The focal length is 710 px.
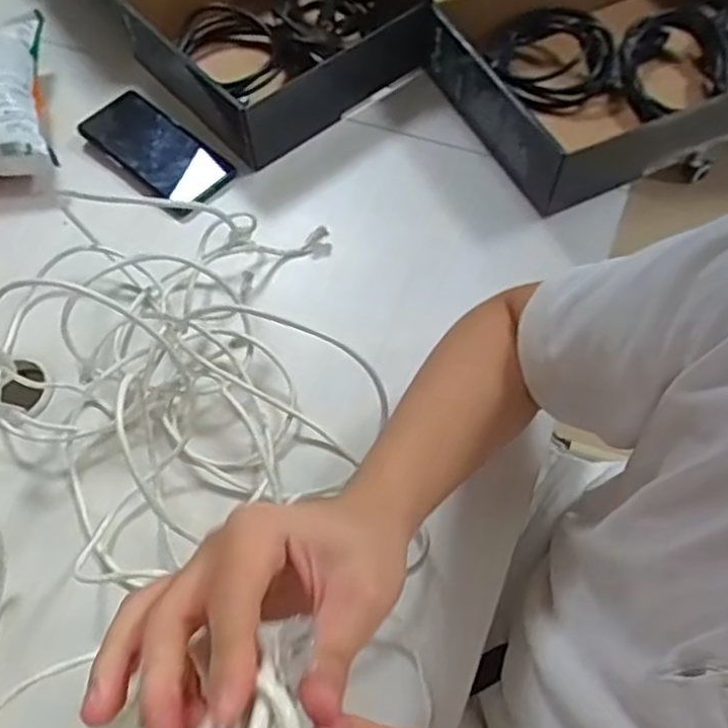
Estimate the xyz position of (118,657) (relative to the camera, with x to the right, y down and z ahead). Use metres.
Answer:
(-0.089, 0.107, 0.251)

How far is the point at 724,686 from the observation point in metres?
0.278

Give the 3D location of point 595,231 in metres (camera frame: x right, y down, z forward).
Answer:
(0.222, -0.126, 0.685)

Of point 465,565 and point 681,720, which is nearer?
point 681,720

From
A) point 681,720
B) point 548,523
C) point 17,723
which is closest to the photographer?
point 681,720

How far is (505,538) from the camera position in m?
0.552

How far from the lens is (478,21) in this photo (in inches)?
29.75

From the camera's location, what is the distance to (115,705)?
242mm

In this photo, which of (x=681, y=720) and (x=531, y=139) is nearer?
(x=681, y=720)

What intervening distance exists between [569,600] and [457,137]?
459 mm

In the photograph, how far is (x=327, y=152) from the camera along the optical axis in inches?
29.19

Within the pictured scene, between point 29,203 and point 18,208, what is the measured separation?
12 millimetres

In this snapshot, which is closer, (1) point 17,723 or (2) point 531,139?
(1) point 17,723

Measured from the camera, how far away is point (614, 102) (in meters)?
0.735

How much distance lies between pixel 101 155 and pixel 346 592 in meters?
0.603

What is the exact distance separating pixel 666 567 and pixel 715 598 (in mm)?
41

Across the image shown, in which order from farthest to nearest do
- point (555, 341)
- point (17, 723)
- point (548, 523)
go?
point (548, 523), point (17, 723), point (555, 341)

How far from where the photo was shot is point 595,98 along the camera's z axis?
736 mm

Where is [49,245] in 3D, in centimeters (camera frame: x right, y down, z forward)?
(-32.0, -12.0, 72.1)

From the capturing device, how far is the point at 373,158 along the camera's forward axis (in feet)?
2.410

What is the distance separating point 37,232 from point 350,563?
1.898 feet

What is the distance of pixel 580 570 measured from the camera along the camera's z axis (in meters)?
0.490

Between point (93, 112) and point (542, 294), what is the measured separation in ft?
1.739
